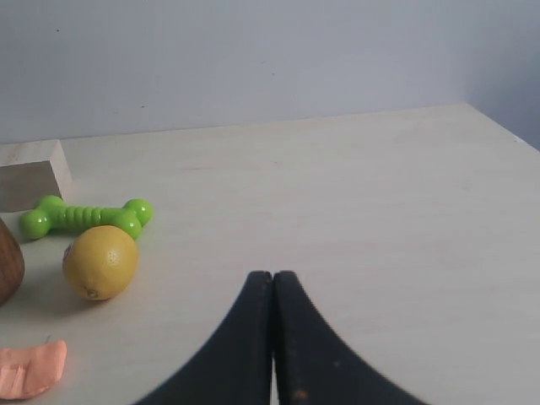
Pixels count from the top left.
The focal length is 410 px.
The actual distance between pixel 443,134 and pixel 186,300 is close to 18.0 in.
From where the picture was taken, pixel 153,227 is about 18.1 in away.
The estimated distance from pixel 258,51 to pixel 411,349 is 18.5 in.
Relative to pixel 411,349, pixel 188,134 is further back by 14.0 in.
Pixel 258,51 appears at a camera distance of 24.8 in.
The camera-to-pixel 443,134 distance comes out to 24.6 in.
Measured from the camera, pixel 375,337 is 12.8 in away.
